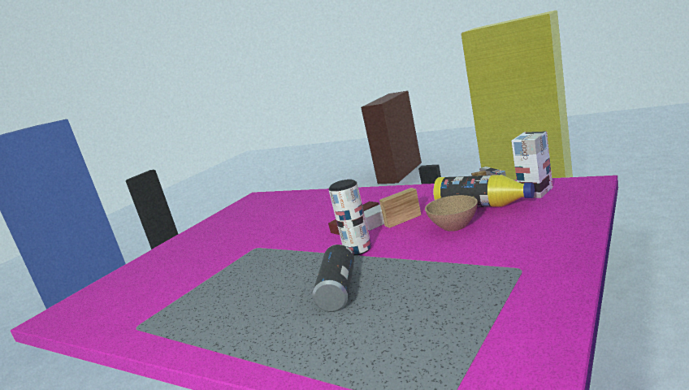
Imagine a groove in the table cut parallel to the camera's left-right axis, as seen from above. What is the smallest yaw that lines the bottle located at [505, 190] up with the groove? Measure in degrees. 33
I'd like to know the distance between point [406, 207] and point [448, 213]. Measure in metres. 0.09
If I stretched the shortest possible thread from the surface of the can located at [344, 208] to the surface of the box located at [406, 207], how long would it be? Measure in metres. 0.07
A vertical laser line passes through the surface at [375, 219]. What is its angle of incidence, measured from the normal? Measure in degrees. 90
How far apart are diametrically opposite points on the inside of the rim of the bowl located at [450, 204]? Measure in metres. 0.09
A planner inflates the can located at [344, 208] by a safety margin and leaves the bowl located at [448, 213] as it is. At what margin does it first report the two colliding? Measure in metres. 0.11
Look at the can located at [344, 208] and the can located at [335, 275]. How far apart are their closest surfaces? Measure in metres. 0.05
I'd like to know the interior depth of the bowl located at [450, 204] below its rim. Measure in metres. 0.04
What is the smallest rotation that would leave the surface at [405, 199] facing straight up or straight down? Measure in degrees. 90
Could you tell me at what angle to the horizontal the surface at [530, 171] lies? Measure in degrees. 90
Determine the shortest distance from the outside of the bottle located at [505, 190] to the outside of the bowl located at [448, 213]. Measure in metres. 0.02
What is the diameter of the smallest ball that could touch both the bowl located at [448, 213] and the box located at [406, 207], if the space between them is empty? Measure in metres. 0.06
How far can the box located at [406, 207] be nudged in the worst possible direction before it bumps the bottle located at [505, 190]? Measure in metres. 0.03
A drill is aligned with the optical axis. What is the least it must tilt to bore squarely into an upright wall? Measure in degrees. 17
